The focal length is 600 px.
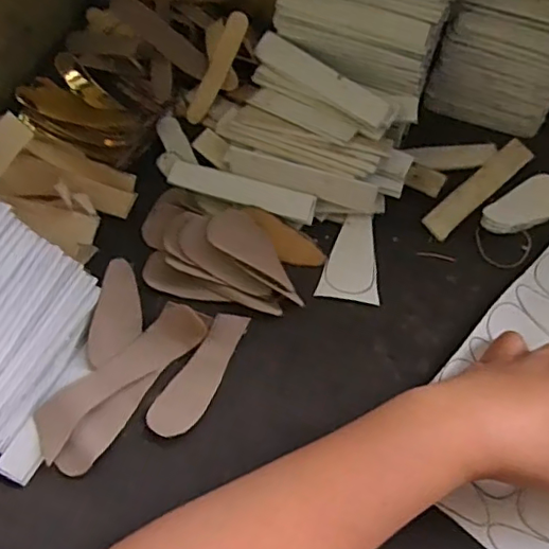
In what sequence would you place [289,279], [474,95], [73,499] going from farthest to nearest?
1. [474,95]
2. [289,279]
3. [73,499]

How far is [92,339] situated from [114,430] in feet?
0.188

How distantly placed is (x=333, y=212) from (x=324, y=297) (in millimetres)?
65

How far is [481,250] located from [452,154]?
81 millimetres

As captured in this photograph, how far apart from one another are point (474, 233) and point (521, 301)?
0.192 ft

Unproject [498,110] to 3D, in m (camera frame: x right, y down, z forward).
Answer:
(0.174, -0.127, 0.457)

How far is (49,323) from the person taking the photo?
1.164ft

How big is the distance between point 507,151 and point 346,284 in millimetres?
170

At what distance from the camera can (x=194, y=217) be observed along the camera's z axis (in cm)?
40.6

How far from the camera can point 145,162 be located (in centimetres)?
44.1

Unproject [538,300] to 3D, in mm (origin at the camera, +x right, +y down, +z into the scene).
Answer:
(177, 17, 397)

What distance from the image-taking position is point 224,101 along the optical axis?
472 millimetres

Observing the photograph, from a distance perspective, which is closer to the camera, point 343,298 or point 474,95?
point 343,298

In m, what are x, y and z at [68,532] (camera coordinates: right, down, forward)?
(-0.116, 0.146, 0.342)

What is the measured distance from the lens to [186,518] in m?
0.288

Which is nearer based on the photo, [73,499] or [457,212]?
[73,499]

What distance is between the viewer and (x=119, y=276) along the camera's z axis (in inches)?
14.68

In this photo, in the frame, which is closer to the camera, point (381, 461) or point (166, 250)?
point (381, 461)

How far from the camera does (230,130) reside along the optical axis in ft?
1.426

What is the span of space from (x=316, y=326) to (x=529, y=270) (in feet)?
0.503

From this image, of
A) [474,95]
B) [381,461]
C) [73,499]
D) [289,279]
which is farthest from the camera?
[474,95]

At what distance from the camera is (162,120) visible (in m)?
0.450

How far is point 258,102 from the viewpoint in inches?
16.87
